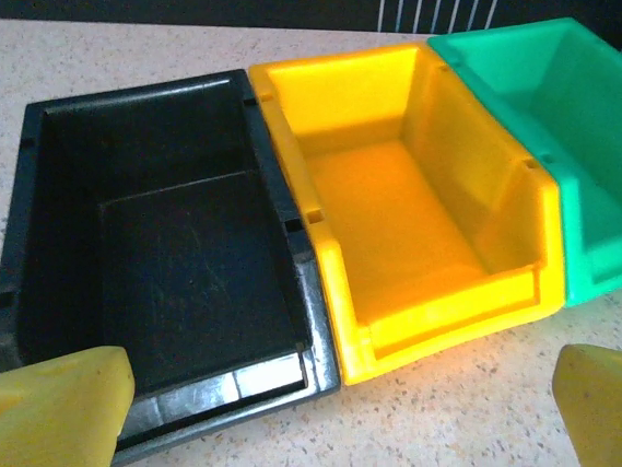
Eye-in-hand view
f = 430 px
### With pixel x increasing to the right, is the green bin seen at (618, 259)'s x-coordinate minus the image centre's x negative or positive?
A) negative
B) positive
B

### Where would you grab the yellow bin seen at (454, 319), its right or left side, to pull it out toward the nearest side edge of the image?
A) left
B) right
B

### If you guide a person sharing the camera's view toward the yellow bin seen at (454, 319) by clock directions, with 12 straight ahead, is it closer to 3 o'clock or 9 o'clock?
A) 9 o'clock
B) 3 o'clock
B

